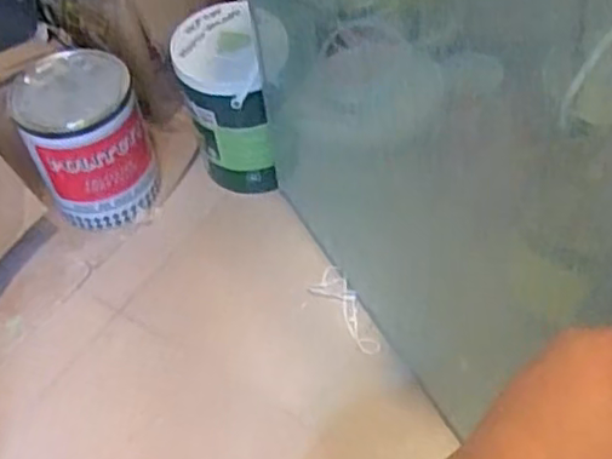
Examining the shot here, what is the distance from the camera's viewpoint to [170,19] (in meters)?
1.099

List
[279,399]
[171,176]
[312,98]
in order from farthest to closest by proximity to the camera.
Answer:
[171,176]
[312,98]
[279,399]

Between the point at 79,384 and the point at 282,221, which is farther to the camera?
the point at 282,221

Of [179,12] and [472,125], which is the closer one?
[472,125]

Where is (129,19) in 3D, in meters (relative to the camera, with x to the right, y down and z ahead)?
(-0.255, -0.302, 1.105)

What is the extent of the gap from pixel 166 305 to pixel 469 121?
47.4cm

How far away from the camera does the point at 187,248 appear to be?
110.6 cm

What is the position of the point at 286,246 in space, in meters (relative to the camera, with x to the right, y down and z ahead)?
(-0.027, 0.024, 1.082)

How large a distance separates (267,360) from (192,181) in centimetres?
33.6

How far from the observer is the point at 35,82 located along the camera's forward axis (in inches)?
40.92

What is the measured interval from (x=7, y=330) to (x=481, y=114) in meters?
0.688

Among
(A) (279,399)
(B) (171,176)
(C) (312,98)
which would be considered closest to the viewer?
(A) (279,399)

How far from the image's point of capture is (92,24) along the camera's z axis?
3.599 feet

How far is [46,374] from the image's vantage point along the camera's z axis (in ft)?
3.294

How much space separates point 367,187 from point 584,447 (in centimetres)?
74.2

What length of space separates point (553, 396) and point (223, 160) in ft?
2.725

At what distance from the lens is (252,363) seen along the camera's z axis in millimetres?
981

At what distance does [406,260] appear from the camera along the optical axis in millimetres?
997

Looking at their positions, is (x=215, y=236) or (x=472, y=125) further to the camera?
(x=215, y=236)

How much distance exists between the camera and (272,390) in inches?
37.73

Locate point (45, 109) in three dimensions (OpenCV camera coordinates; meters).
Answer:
(-0.358, -0.165, 1.054)

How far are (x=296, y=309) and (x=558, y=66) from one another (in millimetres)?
459

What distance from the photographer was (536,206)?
0.919 m
